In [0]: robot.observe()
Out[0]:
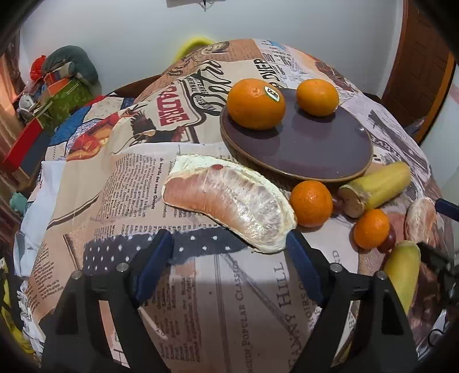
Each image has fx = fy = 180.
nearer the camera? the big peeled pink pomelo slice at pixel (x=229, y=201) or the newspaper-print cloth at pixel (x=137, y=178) the big peeled pink pomelo slice
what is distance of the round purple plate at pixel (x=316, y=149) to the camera 0.178 meters
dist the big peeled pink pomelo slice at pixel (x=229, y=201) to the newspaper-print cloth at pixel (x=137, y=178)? 0.096 meters
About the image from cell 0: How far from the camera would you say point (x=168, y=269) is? 0.106 meters
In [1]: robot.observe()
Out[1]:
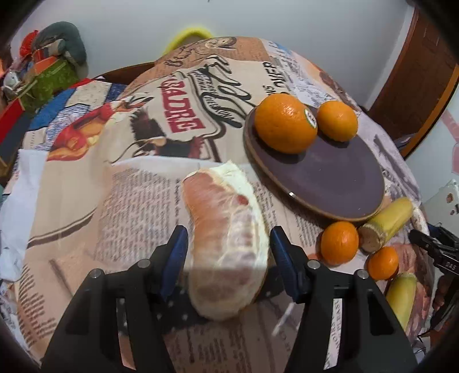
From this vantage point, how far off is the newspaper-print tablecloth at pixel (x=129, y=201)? 0.122 meters
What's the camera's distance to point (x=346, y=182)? 0.173 meters
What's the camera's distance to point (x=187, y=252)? 0.108 meters
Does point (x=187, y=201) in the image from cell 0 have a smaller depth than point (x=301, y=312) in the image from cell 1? no
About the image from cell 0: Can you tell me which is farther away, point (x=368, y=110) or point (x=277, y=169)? point (x=368, y=110)
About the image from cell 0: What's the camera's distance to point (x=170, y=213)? 0.135 meters
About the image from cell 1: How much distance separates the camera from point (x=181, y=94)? 0.216 meters
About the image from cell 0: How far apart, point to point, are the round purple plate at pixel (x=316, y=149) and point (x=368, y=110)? 0.224 meters
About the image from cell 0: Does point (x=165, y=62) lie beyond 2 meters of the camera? no
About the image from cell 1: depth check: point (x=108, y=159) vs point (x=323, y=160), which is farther point (x=323, y=160)
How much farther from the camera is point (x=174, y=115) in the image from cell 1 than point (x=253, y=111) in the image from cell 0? 0.026 meters
